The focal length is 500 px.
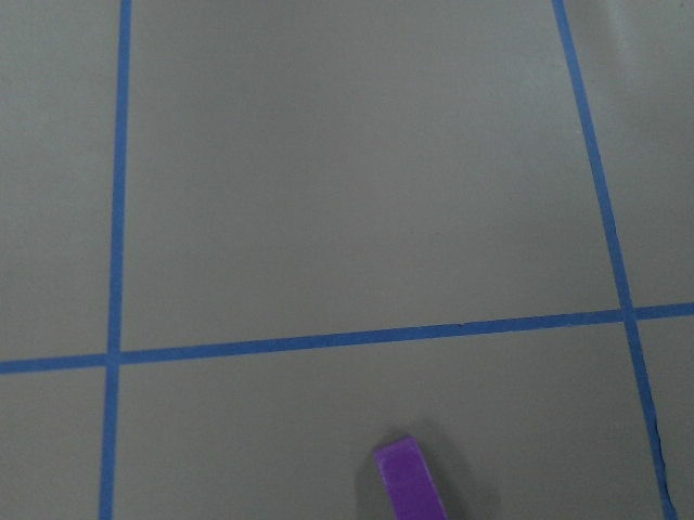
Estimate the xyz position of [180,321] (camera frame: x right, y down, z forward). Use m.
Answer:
(-0.129, 0.045, 0.390)

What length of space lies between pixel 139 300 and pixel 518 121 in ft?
1.141

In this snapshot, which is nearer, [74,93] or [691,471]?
[691,471]

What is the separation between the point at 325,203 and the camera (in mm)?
415

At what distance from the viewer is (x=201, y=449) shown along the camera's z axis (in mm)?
369

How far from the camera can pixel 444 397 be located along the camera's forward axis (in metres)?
0.382

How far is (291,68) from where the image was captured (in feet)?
1.454

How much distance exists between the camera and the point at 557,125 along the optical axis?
1.431 ft

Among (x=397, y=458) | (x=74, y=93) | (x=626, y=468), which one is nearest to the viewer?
(x=397, y=458)

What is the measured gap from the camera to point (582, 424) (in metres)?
0.379

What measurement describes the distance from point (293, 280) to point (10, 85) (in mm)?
302

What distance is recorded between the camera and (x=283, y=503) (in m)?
0.362

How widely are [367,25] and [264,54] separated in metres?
0.097

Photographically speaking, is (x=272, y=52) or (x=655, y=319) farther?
(x=272, y=52)

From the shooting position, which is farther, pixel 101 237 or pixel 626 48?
pixel 626 48

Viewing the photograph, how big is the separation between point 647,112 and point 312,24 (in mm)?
306

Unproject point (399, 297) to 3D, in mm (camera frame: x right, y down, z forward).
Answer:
(41, 27, 398)

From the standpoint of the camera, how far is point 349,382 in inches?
15.06

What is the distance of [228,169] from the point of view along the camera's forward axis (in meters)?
0.420

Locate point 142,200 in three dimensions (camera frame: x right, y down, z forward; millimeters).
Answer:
(-167, -51, 412)

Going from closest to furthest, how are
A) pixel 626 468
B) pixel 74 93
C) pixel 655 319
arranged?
pixel 626 468 → pixel 655 319 → pixel 74 93

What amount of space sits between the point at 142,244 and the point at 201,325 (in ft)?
0.271

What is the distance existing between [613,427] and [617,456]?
0.021 metres
